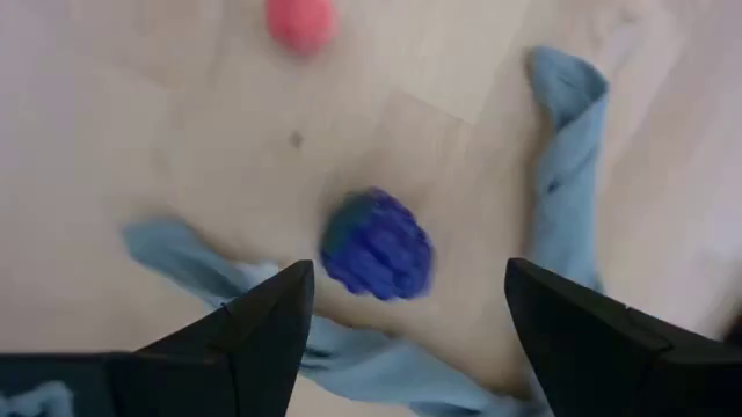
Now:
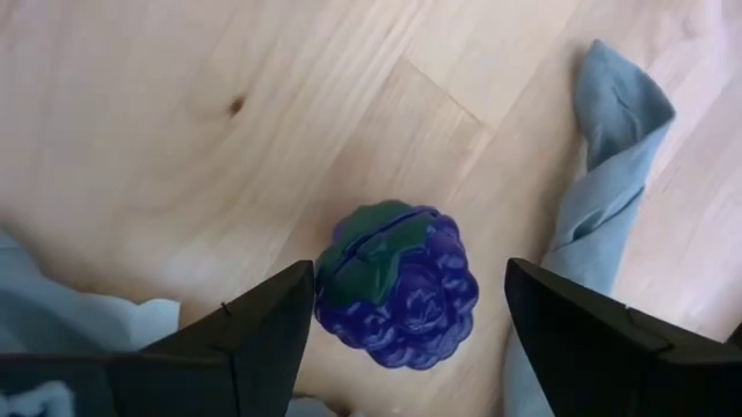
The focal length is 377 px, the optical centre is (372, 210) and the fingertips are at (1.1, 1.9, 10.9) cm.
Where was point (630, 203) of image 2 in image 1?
[585, 161]
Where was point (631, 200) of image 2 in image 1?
[586, 159]
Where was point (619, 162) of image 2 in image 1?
[569, 132]
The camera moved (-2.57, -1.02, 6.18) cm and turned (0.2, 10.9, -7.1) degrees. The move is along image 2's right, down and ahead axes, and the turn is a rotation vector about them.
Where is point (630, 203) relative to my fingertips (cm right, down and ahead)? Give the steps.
In image 1: (585, 161)
Lens distortion: small
With the camera's turn undone = (585, 161) rotated by (-0.2, -10.9, 7.1) degrees = (503, 187)
Parallax in x = 503 - 630 = -127 px
Pixels from centre = 503 - 372 = 131 px
Depth = (focal length * move right - pixels from centre * move ahead) / parallax = (377 * (-2.57) - 131 * 6.18) / (-127) = (-968.89 - 809.58) / (-127) = -1778.47 / (-127) = 14.0 cm
Right of the camera = (x - centre x) * depth / focal length = (630 - 372) * 14.0 / 377 = 9.6 cm
Down from the camera = (y - centre y) * depth / focal length = (203 - 210) * 14.0 / 377 = -0.3 cm
From the fingertips = (right, down, depth) - fingertips = (9.6, -0.3, 14.0) - (1.1, 1.9, 10.9) = (8.5, -2.2, 3.1) cm
Between the fingers? no
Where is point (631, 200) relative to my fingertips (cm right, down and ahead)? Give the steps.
In image 1: (586, 159)
Lens distortion: small
With the camera's turn undone = (586, 159) rotated by (-0.2, -10.9, 7.1) degrees = (504, 185)
Parallax in x = 504 - 631 = -127 px
Pixels from centre = 504 - 372 = 132 px
Depth = (focal length * move right - pixels from centre * move ahead) / parallax = (377 * (-2.57) - 132 * 6.18) / (-127) = (-968.89 - 815.76) / (-127) = -1784.65 / (-127) = 14.1 cm
Right of the camera = (x - centre x) * depth / focal length = (631 - 372) * 14.1 / 377 = 9.7 cm
Down from the camera = (y - centre y) * depth / focal length = (200 - 210) * 14.1 / 377 = -0.4 cm
From the fingertips = (right, down, depth) - fingertips = (9.7, -0.4, 14.1) - (1.1, 1.9, 10.9) = (8.6, -2.3, 3.2) cm
Between the fingers? no
